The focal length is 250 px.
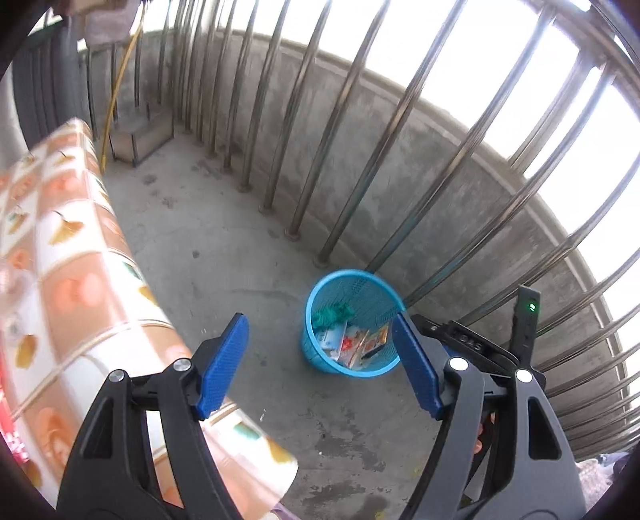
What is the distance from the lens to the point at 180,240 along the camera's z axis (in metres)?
0.751

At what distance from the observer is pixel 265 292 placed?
74.6cm

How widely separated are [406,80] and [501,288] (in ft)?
2.009

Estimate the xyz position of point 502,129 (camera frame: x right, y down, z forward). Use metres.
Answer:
(0.429, -0.295, 0.406)

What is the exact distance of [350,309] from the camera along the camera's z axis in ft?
2.186

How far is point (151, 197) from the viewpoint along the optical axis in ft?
2.628

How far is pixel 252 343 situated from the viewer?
25.69 inches

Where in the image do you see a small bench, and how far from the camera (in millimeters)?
(140, 136), 767 millimeters

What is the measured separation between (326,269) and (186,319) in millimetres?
492

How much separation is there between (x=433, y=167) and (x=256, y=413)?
79.4 cm

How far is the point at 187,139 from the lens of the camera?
1.036 meters

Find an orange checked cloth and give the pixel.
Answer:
(72, 260)

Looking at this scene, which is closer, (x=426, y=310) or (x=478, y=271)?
(x=478, y=271)

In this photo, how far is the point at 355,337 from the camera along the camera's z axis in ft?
2.178

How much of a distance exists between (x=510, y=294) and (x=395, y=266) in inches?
15.41

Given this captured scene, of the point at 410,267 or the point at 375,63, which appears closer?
the point at 375,63

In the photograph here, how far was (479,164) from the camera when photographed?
1.528 feet

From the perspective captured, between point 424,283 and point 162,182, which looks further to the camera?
point 162,182

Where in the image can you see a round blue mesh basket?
(352, 288)

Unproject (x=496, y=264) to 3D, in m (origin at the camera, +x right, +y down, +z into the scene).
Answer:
(0.476, 0.027, 0.546)
